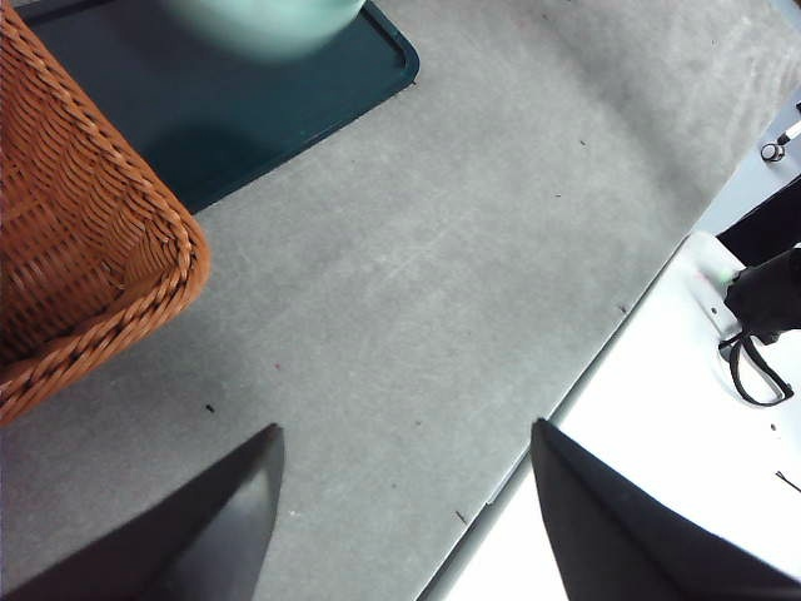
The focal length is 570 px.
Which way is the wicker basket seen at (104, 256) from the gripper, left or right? Left
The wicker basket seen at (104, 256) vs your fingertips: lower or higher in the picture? Higher
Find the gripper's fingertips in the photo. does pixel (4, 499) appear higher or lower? Lower
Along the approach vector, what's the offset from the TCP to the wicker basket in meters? 0.187m
